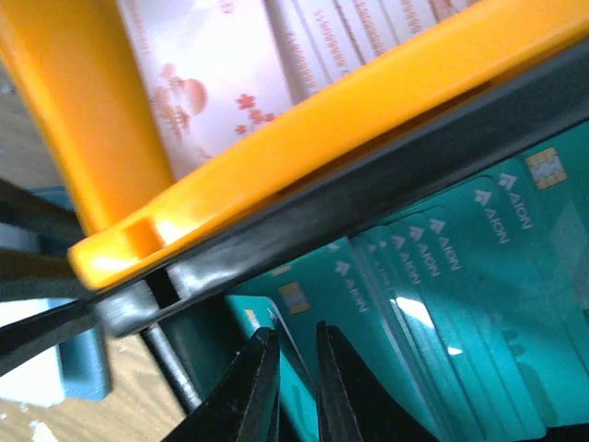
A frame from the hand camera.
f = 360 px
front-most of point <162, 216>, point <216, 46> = point <162, 216>
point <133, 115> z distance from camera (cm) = 12.4
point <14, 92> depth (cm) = 16.3
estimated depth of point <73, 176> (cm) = 10.4
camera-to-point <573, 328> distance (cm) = 10.8
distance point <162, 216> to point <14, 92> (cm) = 15.3
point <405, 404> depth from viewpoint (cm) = 11.8
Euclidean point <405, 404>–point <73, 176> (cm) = 12.6
